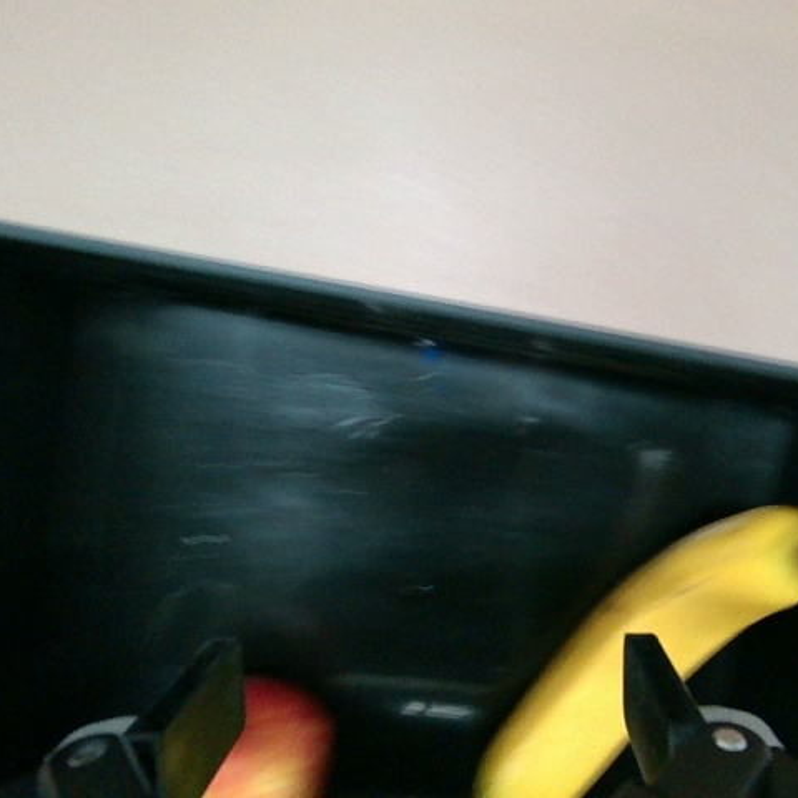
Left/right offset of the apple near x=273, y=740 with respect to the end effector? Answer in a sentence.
For the fingers to line up with the apple near x=273, y=740, the hand should shift 2.7 inches to the left.
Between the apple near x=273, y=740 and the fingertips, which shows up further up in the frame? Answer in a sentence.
In the frame, the fingertips appear further up.
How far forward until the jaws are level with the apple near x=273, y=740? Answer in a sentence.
The gripper's remaining advance to be level with the apple near x=273, y=740 is 2.9 inches.
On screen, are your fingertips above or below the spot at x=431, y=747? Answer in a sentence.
The fingertips appear above the spot at x=431, y=747 in the shot.
